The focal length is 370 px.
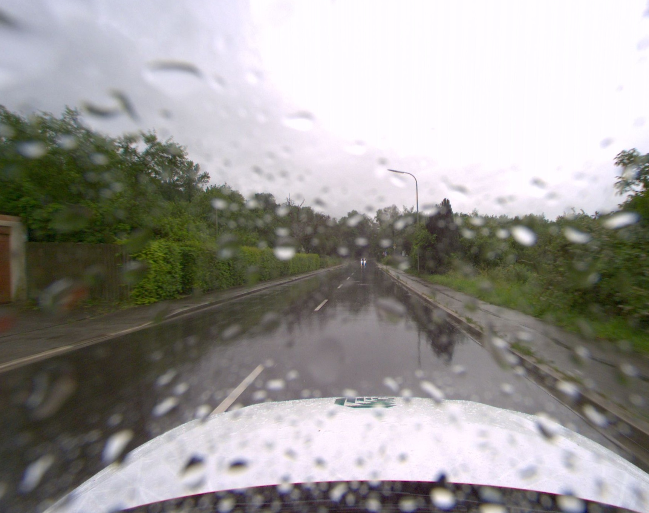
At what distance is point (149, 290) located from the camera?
12596 millimetres

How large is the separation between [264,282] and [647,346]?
2011 cm

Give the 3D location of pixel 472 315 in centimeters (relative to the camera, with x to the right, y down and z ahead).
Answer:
(360, 142, 849)

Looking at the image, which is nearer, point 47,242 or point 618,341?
point 618,341

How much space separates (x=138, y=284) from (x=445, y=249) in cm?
1920

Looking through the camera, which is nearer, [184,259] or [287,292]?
[184,259]

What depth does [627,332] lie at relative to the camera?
224 inches

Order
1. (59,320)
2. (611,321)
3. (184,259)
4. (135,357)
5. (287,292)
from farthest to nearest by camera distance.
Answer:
(287,292)
(184,259)
(135,357)
(59,320)
(611,321)

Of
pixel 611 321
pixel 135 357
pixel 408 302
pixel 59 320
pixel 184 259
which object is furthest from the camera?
pixel 408 302

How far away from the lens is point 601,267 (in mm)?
7077

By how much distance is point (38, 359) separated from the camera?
6.35m

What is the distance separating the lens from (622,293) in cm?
608

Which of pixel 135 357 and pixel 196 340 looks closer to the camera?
pixel 135 357

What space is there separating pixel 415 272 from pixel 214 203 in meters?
40.3

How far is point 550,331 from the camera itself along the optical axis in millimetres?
6464

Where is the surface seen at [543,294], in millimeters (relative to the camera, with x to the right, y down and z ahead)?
(6183, 1037, 9679)

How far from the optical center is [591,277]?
24.9 ft

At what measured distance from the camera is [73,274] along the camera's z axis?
41.4ft

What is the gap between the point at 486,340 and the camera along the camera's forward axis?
6.43 metres

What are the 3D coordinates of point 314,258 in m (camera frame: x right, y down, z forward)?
(-1.09, 0.27, 47.86)

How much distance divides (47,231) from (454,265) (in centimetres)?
1860

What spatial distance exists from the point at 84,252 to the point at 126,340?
3101mm

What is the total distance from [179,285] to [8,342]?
7.35 metres
